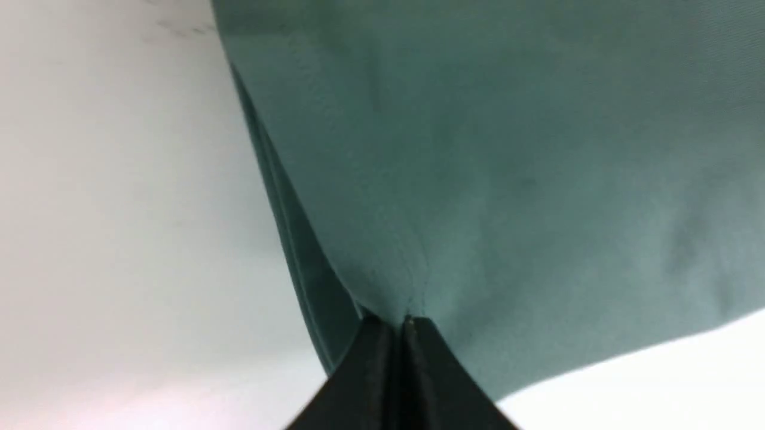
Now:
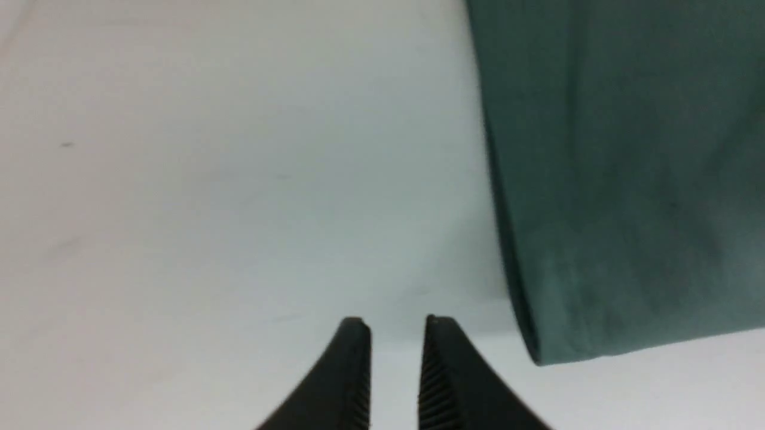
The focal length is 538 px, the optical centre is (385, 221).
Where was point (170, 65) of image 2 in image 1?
out of view
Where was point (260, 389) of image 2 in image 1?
out of view
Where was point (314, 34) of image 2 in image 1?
out of view
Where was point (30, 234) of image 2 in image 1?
out of view
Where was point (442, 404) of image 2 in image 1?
on the gripper
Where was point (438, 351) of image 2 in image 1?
on the gripper
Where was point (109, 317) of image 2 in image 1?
out of view
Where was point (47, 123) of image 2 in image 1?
out of view
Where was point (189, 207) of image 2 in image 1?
out of view
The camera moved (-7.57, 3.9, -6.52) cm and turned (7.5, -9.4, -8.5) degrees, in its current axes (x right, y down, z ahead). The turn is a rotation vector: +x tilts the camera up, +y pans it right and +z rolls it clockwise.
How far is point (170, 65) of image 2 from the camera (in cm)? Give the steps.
In image 1: out of view, so can't triangulate
Depth ≈ 22.9 cm
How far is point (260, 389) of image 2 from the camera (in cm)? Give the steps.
In image 1: out of view, so can't triangulate
Depth ≈ 26.6 cm
